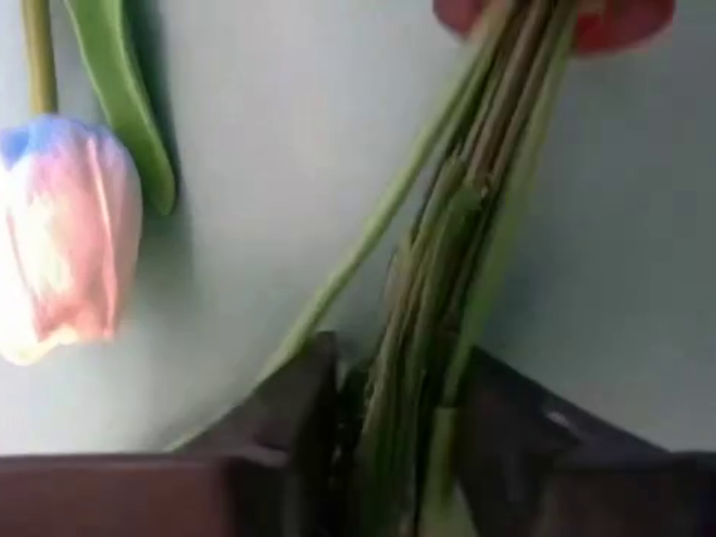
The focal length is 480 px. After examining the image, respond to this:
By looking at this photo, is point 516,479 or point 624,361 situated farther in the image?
point 624,361

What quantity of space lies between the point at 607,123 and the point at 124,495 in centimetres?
10.1

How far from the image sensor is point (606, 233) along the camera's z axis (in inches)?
3.95

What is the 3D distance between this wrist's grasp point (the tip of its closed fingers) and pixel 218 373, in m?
0.040

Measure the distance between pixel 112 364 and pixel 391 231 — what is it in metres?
0.075

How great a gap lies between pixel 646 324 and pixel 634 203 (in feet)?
0.083

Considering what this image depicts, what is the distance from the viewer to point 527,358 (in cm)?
10.5

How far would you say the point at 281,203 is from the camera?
106 mm

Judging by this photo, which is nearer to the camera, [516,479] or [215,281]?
[516,479]

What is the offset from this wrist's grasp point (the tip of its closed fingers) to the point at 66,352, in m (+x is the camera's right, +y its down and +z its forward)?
(-0.079, 0.001, 0.007)

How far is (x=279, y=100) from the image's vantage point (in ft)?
0.340

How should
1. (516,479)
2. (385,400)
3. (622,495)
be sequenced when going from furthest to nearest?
(385,400) > (516,479) > (622,495)

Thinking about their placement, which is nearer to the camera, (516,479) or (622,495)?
(622,495)

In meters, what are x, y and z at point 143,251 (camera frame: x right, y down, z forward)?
(-0.050, -0.004, 0.111)

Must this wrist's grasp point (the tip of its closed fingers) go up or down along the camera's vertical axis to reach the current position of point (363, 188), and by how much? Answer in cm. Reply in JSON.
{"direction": "up", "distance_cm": 3.7}

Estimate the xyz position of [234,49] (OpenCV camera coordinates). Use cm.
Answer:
(-2.7, -4.7, 10.3)

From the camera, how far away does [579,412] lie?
0.069 meters

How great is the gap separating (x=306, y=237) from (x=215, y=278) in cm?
2.3

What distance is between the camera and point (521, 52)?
88 mm

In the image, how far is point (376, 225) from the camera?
0.342 ft

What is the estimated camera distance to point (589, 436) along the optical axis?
62mm

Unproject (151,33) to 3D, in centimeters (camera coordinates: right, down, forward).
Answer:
(-4.5, -5.1, 10.4)

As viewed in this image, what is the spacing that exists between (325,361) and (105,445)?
7.1 centimetres

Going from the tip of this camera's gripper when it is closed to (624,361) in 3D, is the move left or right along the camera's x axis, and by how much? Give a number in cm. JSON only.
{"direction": "right", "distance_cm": 5.0}

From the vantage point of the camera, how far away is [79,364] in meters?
0.116

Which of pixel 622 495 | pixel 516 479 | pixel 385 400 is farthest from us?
pixel 385 400

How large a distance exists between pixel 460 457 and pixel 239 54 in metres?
0.093
